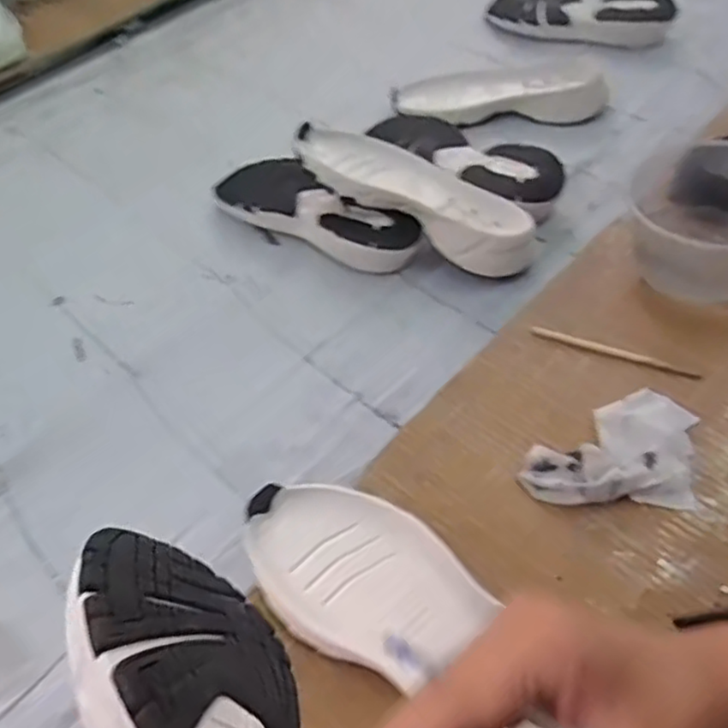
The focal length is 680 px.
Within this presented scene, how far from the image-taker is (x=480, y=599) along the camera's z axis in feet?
1.257

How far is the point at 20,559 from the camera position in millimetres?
514

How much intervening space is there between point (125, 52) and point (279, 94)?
261mm

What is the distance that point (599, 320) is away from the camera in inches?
21.79

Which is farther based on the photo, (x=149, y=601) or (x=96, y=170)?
(x=96, y=170)

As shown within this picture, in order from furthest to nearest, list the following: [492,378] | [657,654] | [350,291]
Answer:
[350,291] → [492,378] → [657,654]

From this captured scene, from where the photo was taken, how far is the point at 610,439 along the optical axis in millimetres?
459

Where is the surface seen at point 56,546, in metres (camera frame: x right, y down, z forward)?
(-0.232, 0.138, 0.515)

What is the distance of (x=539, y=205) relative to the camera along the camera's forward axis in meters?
0.648

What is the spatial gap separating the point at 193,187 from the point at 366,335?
0.318 metres

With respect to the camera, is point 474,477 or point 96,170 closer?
point 474,477

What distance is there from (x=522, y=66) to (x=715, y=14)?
0.788 feet

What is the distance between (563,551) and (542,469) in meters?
0.057

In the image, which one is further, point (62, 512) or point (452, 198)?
point (452, 198)

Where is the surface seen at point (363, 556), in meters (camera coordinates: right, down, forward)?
(0.000, 0.120, 0.421)

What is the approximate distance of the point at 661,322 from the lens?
1.791 feet

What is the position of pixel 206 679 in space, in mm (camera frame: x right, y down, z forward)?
(-59, 118, 253)

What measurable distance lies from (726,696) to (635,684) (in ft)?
0.131

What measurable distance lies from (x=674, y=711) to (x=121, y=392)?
50.8cm

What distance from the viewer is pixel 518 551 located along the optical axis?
0.433 metres

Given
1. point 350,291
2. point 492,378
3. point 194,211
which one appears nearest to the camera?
point 492,378

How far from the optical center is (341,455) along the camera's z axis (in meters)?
0.533

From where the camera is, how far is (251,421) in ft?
1.836
